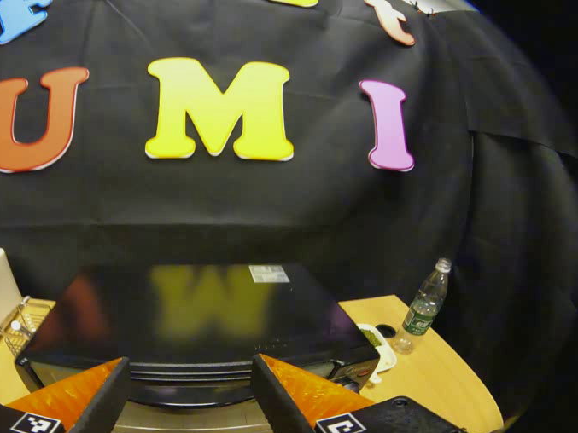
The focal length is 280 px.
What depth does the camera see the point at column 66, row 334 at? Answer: 14.5 cm
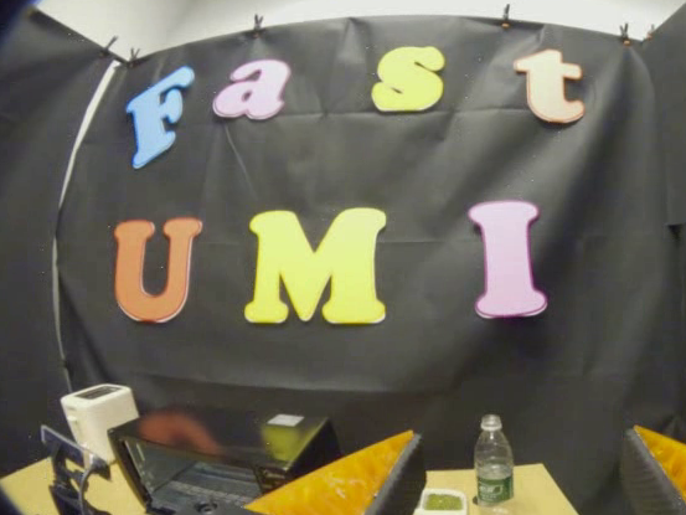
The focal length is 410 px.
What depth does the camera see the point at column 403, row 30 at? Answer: 96.9 cm
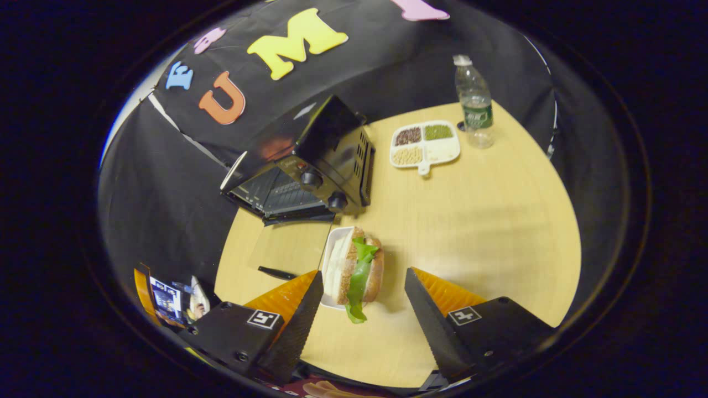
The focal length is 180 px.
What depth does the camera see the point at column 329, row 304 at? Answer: 24.2 cm
